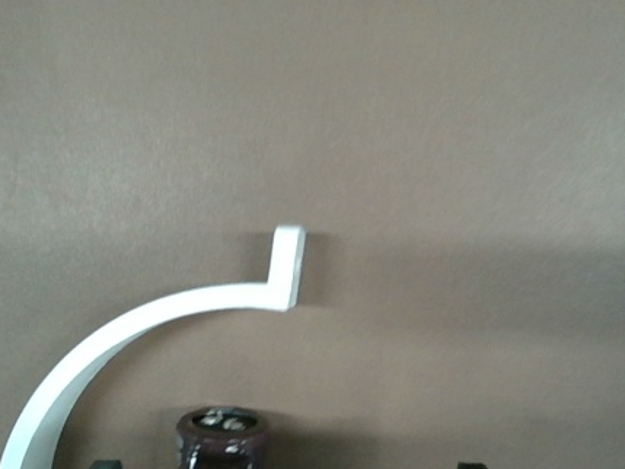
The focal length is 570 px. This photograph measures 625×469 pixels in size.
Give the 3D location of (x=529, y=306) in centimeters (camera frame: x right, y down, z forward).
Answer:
(7.4, 2.5, 19.0)

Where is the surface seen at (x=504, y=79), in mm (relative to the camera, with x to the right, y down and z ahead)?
(64, -51, 191)

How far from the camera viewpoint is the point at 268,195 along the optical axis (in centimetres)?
19.4

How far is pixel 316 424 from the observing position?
0.634 ft

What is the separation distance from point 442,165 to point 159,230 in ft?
0.323

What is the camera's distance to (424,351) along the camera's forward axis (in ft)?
0.628

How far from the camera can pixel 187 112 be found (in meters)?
0.195

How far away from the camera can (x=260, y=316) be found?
0.636 ft

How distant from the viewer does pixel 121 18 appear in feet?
0.643

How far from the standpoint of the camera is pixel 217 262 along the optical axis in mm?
194

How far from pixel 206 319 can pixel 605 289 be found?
5.41 inches

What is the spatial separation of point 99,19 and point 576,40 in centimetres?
15.9

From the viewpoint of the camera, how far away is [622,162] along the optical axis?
189 millimetres

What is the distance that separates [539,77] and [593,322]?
0.278ft
